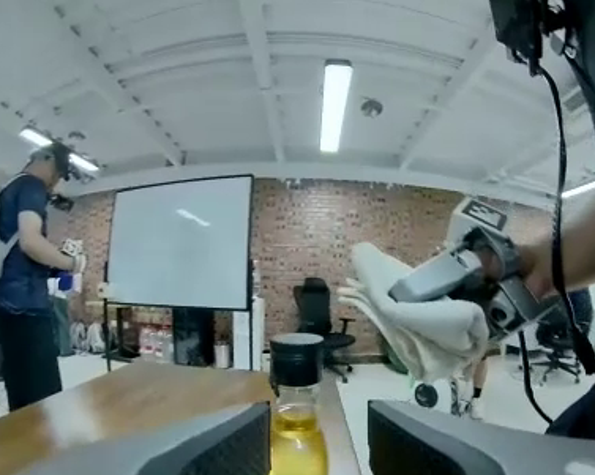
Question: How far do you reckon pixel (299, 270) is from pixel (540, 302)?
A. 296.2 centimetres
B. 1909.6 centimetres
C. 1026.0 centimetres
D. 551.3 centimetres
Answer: A

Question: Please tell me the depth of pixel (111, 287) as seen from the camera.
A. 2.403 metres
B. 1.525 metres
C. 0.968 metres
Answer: B

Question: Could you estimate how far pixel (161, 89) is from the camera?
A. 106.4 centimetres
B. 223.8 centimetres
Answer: B

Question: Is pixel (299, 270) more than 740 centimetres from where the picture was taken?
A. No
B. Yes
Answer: A

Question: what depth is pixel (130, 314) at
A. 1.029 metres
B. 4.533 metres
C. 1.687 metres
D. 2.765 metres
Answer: D

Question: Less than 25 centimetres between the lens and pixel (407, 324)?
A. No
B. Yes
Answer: B

